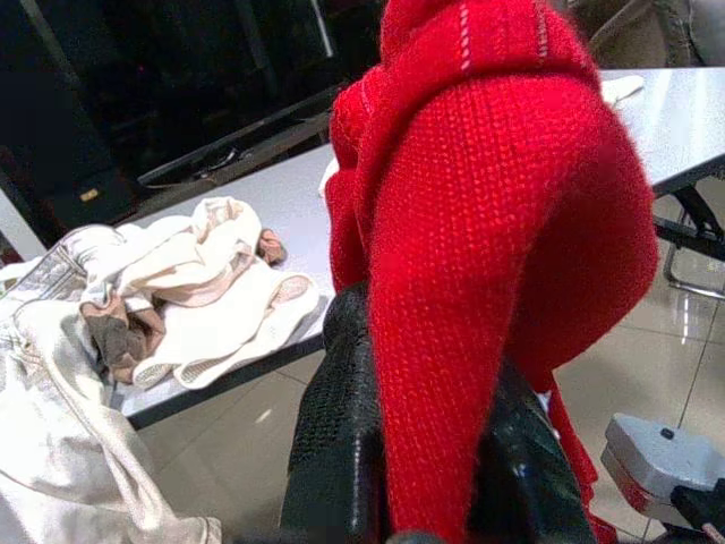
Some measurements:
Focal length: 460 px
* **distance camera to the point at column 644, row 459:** 9 inches.
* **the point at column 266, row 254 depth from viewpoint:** 21 inches.
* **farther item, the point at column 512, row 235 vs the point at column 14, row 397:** The point at column 14, row 397.
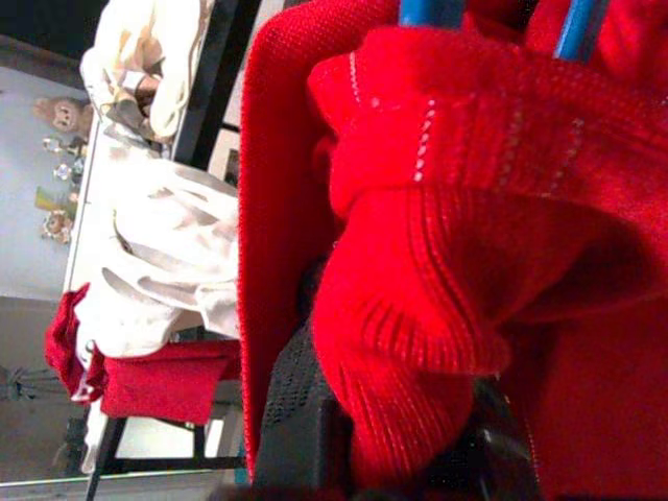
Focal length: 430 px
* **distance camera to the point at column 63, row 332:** 25 inches.
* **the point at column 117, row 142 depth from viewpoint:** 17 inches.
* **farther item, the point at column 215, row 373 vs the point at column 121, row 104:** The point at column 215, row 373.
